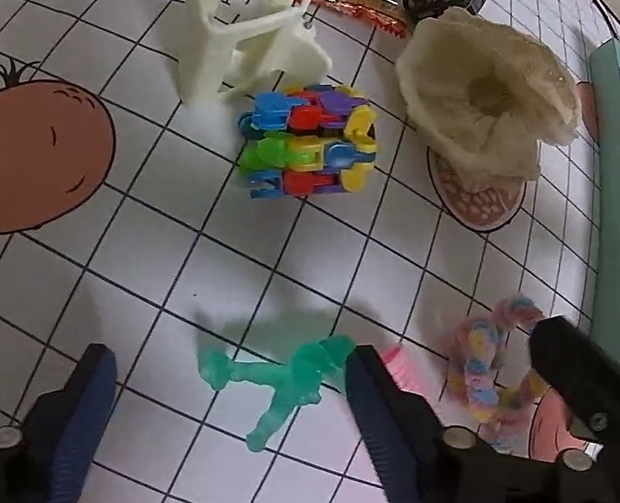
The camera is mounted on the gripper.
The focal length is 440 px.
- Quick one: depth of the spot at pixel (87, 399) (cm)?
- 8.2cm.
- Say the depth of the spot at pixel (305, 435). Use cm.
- 14.8cm.
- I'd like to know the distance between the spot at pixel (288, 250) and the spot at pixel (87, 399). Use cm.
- 9.1cm.
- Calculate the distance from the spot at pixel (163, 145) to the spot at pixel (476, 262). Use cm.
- 14.2cm.
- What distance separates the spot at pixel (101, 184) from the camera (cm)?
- 13.6cm.
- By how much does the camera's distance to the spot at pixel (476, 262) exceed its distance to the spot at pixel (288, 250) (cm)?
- 3.2cm.
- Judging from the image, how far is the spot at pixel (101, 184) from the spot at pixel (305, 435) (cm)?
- 11.5cm.
